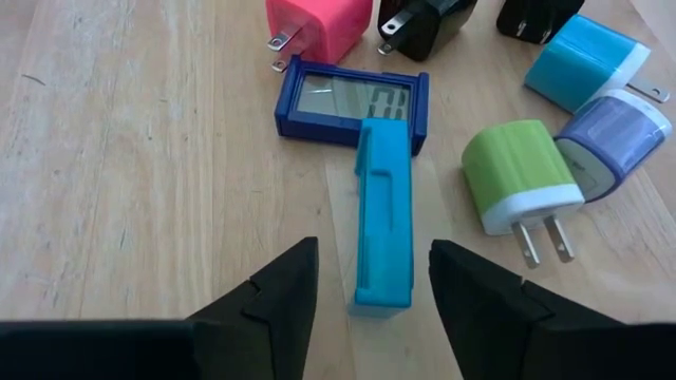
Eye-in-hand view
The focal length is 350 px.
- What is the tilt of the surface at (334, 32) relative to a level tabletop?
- About 84°
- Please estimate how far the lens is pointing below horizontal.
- About 65°
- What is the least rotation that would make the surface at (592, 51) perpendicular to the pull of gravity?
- About 14°
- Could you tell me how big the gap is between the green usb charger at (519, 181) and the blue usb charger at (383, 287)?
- About 0.029 m
